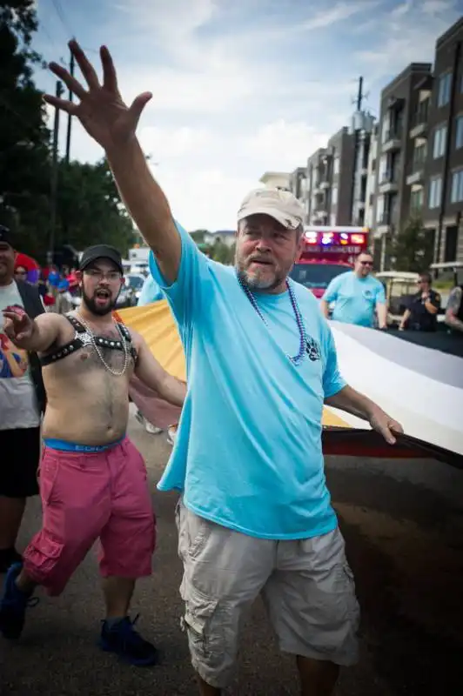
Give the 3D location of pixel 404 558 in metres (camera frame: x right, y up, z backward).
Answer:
(1.21, -1.47, -4.48)

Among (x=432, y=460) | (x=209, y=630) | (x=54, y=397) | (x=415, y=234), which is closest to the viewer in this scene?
(x=209, y=630)

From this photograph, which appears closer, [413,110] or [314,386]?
[314,386]

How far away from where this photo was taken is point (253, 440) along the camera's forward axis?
2.19 m

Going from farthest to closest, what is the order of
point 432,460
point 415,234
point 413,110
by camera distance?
point 413,110
point 415,234
point 432,460

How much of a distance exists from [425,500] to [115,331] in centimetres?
365

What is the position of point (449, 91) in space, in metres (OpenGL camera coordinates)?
(12.19, 14.34, -35.94)

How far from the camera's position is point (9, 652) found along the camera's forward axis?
314 centimetres

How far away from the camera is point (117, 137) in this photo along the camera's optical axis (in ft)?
6.19

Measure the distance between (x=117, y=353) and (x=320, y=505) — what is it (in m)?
1.45

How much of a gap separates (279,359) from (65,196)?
32.5m

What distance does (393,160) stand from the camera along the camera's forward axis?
1976 inches

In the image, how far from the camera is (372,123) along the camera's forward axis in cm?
5091

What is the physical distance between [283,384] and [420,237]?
123 feet

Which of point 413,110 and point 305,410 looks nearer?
point 305,410

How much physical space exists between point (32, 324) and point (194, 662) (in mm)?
1549

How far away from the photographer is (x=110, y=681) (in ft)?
9.67

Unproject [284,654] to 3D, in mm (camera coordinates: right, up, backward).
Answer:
(267, -1558, -3264)

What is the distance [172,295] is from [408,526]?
145 inches

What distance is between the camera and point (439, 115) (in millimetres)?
38219

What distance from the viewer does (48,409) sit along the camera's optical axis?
3258mm

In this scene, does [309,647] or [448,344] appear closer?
[309,647]

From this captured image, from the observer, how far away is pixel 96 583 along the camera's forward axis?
3963 mm
